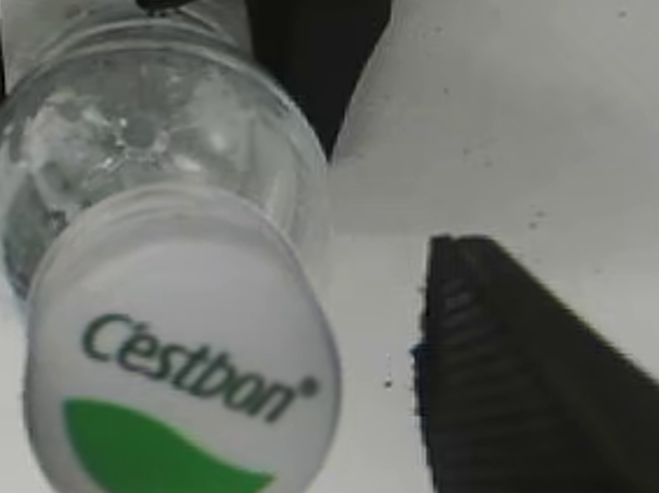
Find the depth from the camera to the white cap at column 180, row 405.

About 110 mm

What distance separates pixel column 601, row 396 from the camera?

About 92 mm

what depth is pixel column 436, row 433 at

About 121 mm

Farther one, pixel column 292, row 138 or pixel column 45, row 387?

Pixel column 292, row 138

